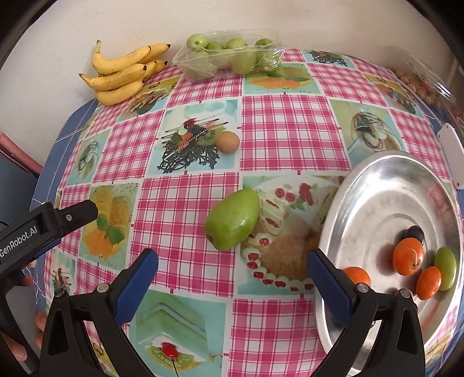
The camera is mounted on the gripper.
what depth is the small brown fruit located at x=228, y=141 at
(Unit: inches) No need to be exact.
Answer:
7 in
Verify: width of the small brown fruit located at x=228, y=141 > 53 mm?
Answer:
no
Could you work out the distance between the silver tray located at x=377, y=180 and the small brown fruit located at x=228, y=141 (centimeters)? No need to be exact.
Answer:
17 cm
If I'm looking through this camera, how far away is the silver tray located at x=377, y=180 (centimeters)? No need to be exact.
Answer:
14 cm
